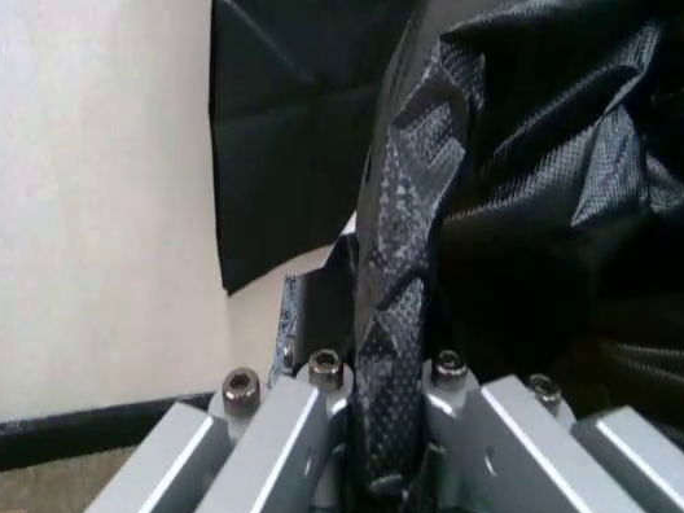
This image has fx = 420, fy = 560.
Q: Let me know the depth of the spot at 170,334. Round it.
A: 43 cm
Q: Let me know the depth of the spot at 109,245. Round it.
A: 37 cm
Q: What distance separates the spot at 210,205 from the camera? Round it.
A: 38 cm
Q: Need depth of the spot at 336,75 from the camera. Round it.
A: 31 cm
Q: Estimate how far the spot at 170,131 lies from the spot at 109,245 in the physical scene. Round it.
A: 10 cm
